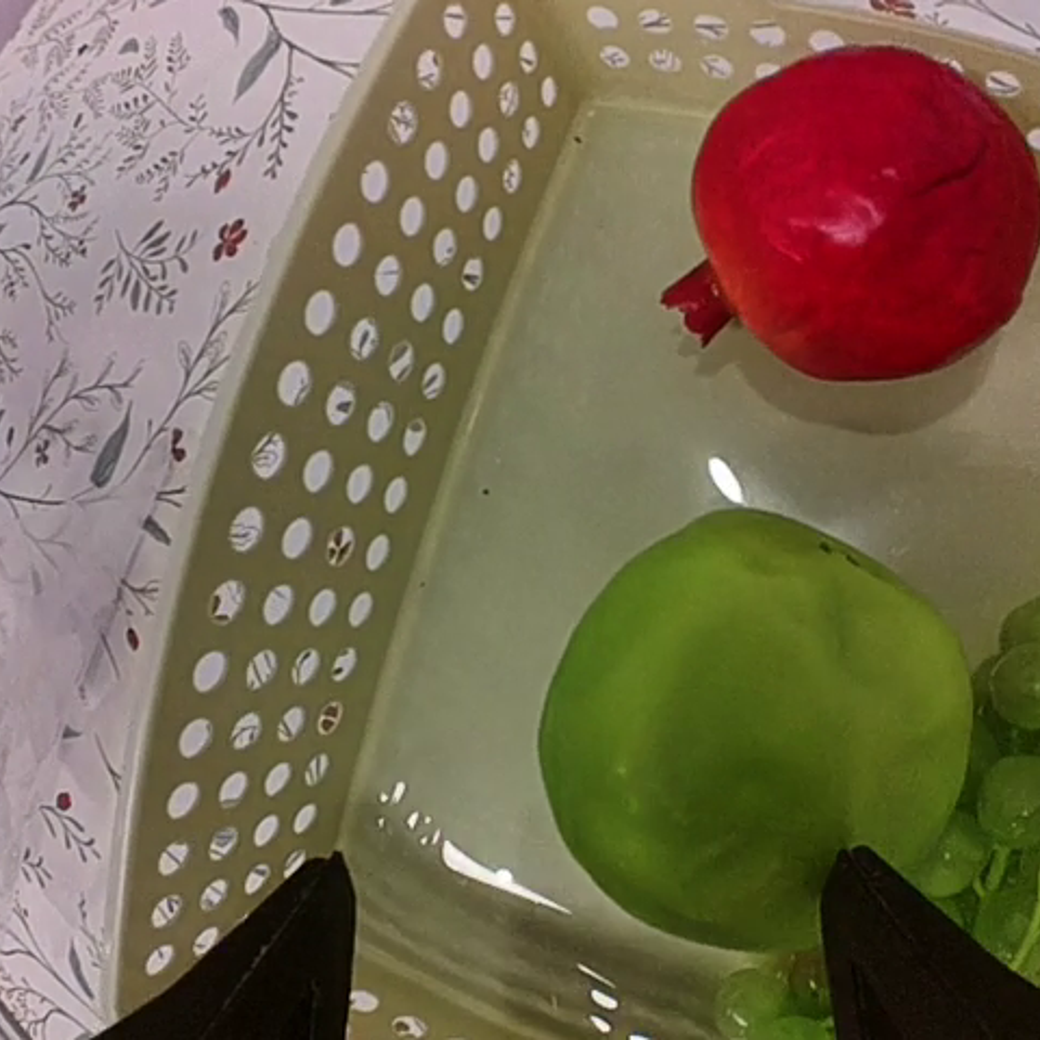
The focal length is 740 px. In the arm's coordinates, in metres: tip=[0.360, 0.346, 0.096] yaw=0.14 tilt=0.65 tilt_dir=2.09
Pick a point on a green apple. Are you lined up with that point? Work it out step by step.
Green apple: at (759, 726)
Spot straight below the gripper: (595, 884)
Gap right in the image ≈ 0.024 m
Gap up in the image ≈ 0.024 m
Image right, in the arm's axes = (cos(yaw), sin(yaw)) = (cos(0.14), sin(0.14)) = (0.990, 0.140)
Image up, in the arm's axes = (-sin(yaw), cos(yaw)) = (-0.140, 0.990)
Move = gap right * image right + gap up * image up = 0.024 * (0.990, 0.140) + 0.024 * (-0.140, 0.990) = (0.020, 0.027) m
Goal = tip + move = (0.360, 0.346) + (0.020, 0.027) = (0.380, 0.373) m
Length of the move = sqrt(0.020^2 + 0.027^2) = 0.034 m
Lined up (within 0.02 m)? 0.034 >= 0.02, so no
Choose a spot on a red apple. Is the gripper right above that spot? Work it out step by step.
Red apple: at (867, 206)
Spot straight below the gripper: (595, 884)
Gap right in the image ≈ 0.047 m
Gap up in the image ≈ 0.103 m
Image right, in the arm's axes = (cos(yaw), sin(yaw)) = (cos(0.14), sin(0.14)) = (0.990, 0.140)
Image up, in the arm's axes = (-sin(yaw), cos(yaw)) = (-0.140, 0.990)
Move = gap right * image right + gap up * image up = 0.047 * (0.990, 0.140) + 0.103 * (-0.140, 0.990) = (0.032, 0.109) m
Goal = tip + move = (0.360, 0.346) + (0.032, 0.109) = (0.392, 0.455) m
Length of the move = sqrt(0.032^2 + 0.109^2) = 0.114 m
Lined up (within 0.02 m)? 0.114 >= 0.02, so no
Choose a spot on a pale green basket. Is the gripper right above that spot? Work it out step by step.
Pale green basket: at (378, 432)
Spot straight below the gripper: (595, 884)
Gap right in the image ≈ -0.060 m
Gap up in the image ≈ 0.083 m
Image right, in the arm's axes = (cos(yaw), sin(yaw)) = (cos(0.14), sin(0.14)) = (0.990, 0.140)
Image up, in the arm's axes = (-sin(yaw), cos(yaw)) = (-0.140, 0.990)
Move = gap right * image right + gap up * image up = -0.060 * (0.990, 0.140) + 0.083 * (-0.140, 0.990) = (-0.071, 0.074) m
Goal = tip + move = (0.360, 0.346) + (-0.071, 0.074) = (0.289, 0.420) m
Length of the move = sqrt((-0.071)^2 + 0.074^2) = 0.103 m
Lined up (within 0.02 m)? 0.103 >= 0.02, so no
